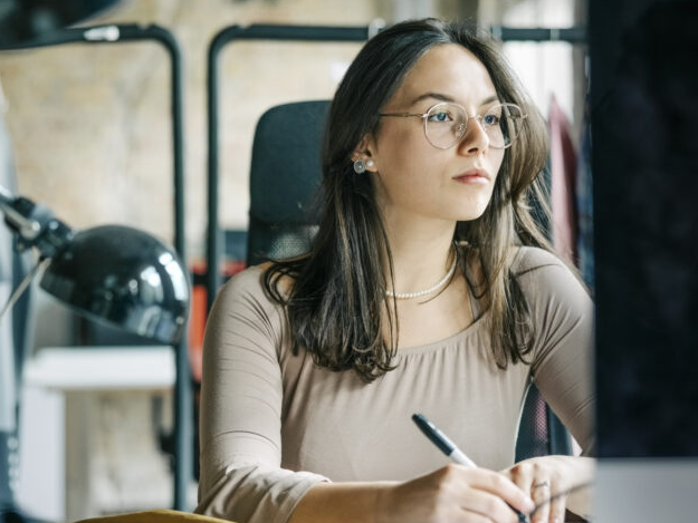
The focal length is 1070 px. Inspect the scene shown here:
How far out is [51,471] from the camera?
391cm

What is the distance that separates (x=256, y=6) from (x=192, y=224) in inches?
49.7

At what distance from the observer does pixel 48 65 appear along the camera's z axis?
548 centimetres

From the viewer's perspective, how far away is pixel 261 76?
5.70 m

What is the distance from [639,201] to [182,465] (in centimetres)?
156

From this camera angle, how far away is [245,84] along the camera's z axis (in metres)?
5.68

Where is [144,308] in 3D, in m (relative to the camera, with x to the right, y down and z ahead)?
(-0.15, 0.03, 0.76)

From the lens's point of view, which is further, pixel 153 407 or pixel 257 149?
pixel 153 407

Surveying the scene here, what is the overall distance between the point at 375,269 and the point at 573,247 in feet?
3.30

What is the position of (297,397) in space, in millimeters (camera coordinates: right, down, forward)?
(-64, 170, 1322)

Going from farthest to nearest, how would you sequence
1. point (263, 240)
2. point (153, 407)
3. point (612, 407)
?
point (153, 407)
point (263, 240)
point (612, 407)

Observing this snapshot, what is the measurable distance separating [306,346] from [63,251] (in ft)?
1.86

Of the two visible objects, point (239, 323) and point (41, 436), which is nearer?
point (239, 323)

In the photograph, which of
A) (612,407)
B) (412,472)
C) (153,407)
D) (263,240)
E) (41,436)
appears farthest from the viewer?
(153,407)

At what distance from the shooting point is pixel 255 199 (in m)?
1.52

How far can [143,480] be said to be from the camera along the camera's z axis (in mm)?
5327

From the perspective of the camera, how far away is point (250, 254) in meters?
1.53

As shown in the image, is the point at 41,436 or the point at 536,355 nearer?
the point at 536,355

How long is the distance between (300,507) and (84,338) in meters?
3.69

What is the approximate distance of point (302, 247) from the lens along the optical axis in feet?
4.97

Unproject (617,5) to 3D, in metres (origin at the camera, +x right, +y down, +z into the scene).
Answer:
(0.15, -0.14, 0.60)

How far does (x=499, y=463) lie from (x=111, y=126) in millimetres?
4545

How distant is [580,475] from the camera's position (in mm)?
1009
